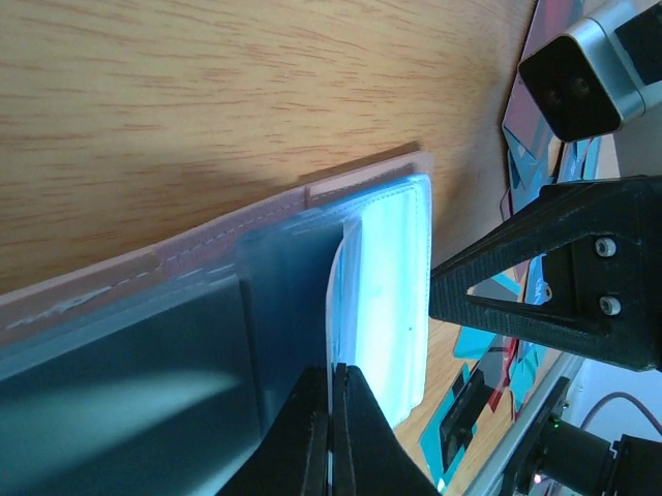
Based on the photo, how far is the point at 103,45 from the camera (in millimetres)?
64

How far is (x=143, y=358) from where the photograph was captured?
78mm

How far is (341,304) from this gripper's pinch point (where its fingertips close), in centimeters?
2.6

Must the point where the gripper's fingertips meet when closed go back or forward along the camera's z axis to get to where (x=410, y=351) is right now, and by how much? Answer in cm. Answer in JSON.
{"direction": "forward", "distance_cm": 5.2}

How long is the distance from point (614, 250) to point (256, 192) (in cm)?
12.3

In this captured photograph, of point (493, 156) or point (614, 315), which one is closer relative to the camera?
point (614, 315)

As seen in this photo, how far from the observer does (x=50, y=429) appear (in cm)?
6.8

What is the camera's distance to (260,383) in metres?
0.103

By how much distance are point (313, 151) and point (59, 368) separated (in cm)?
7.1

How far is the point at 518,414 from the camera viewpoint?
14.86 inches

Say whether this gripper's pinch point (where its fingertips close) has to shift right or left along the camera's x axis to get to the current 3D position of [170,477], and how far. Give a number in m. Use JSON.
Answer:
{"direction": "left", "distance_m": 0.035}

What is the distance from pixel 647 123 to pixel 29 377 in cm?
20.0

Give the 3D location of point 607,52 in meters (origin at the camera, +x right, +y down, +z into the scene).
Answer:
(0.096, -0.066, 0.137)

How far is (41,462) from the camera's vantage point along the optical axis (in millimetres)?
68

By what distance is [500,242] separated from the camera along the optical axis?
0.486 feet

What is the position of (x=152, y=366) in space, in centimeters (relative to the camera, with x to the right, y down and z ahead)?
(-3.5, 2.4, 8.0)

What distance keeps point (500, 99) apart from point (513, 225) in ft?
0.208

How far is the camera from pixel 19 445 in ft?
0.215

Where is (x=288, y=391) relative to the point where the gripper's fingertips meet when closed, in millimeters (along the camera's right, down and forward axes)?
(-11, 6, 15)

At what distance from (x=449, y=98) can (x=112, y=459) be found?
14.7 cm

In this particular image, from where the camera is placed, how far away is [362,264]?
119mm

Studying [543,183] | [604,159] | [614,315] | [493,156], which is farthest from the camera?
[604,159]

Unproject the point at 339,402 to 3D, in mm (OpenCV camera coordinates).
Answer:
(2, 30, 76)

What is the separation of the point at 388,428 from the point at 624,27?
0.495 feet

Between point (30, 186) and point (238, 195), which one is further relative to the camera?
point (238, 195)

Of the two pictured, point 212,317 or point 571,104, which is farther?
point 571,104

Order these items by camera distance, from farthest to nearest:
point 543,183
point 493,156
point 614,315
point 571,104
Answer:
1. point 543,183
2. point 493,156
3. point 571,104
4. point 614,315
